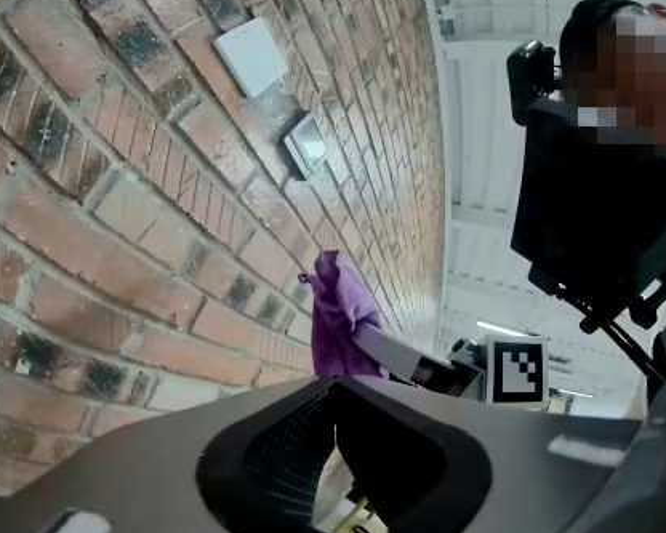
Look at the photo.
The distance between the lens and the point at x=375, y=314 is 26 centimeters.
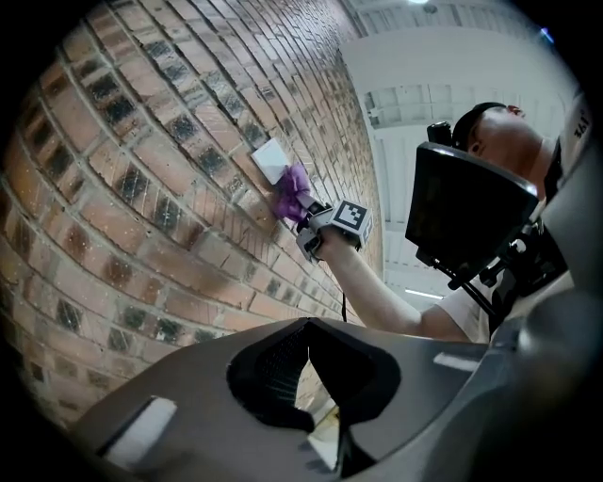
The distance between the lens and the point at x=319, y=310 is 62 centimeters.
